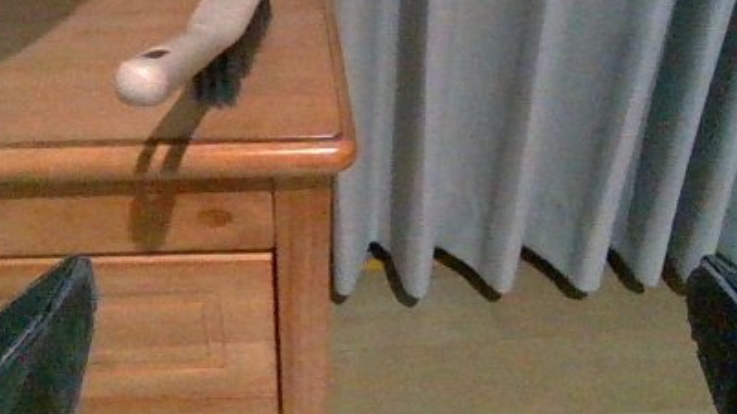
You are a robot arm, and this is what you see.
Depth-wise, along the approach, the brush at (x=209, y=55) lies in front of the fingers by 31.9 cm.
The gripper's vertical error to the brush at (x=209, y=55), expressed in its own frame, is 11.5 cm down.
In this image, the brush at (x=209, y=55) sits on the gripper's left.
